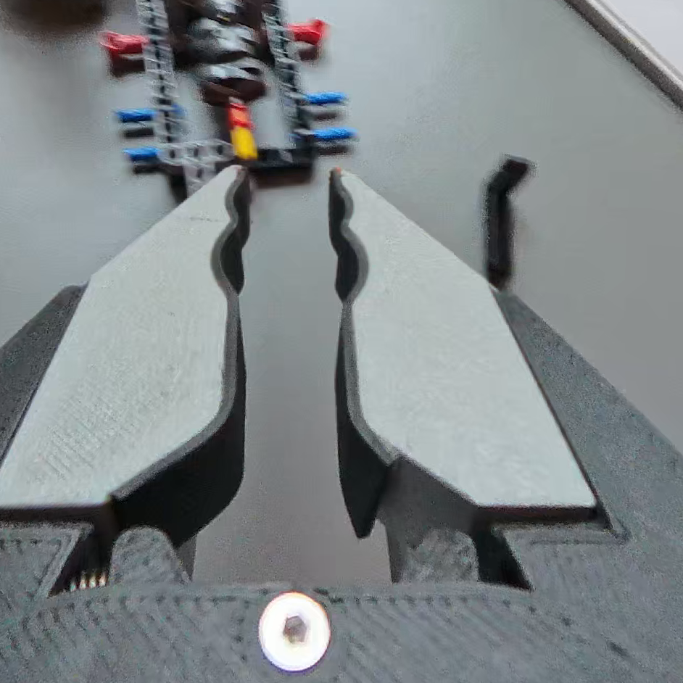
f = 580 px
Prompt: From where this photo was taken, how far away is point x=372, y=370?
Response: 3.3 inches.

Prompt: is the camera less than 4 inches away from point x=395, y=169
Write 1 for yes and 0 for no.
Response: 0

Prompt: Where along the depth axis is point x=410, y=38, counting from the camera?
Response: 9.2 inches.

Prompt: Is point x=501, y=131 nearer than 20 inches to the camera or not? Write 1 for yes and 0 for no.
Response: 1

Prompt: I'd like the distance from the camera to point x=270, y=1.
Response: 8.1 inches.

Prompt: Tell me the distance between the camera and point x=565, y=130.
Response: 9.3 inches.

